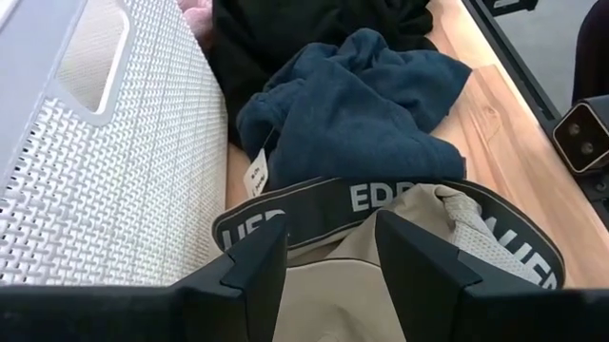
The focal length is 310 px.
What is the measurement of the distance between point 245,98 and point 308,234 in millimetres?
170

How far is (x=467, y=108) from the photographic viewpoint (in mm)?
307

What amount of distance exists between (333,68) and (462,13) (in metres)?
0.253

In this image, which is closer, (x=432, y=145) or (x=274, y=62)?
(x=432, y=145)

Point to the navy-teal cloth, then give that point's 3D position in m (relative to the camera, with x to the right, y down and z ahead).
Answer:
(352, 114), at (0.033, -0.044, 0.227)

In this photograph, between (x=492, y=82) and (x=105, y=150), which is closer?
(x=105, y=150)

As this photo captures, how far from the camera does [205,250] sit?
0.260m

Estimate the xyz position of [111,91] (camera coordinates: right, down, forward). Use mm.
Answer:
(-114, -48, 178)

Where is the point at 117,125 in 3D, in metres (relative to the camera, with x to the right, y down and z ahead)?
(-0.111, -0.028, 0.179)

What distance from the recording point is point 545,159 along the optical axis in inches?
10.53

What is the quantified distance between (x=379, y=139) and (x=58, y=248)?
0.185 m

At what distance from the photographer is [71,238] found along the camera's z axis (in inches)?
5.26

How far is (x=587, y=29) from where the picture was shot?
51.4 cm

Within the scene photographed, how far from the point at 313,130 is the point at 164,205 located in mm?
117

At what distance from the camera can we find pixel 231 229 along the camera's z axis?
200 mm

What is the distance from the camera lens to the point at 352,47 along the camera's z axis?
0.300m

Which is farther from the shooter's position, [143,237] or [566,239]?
[566,239]

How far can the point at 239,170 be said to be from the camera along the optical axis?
1.080ft
